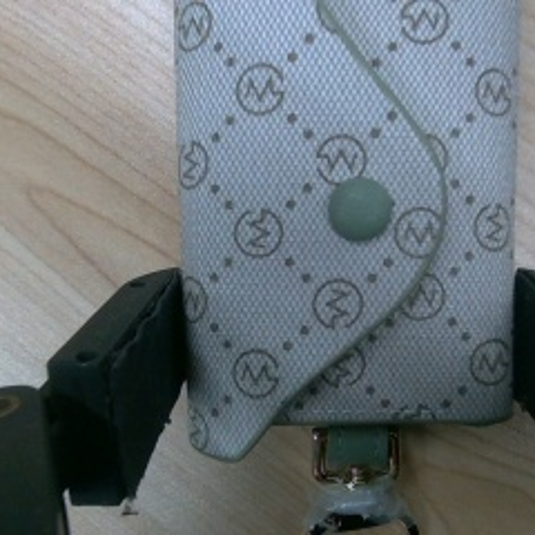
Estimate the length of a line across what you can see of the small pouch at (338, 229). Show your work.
True span ≈ 5.3 cm
Opposite edges: (183, 229), (511, 229)
Span in pixels = 511 - 183 = 328 px
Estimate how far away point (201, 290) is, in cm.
7.7
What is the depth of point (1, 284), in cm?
11.2
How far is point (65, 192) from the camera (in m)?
0.110
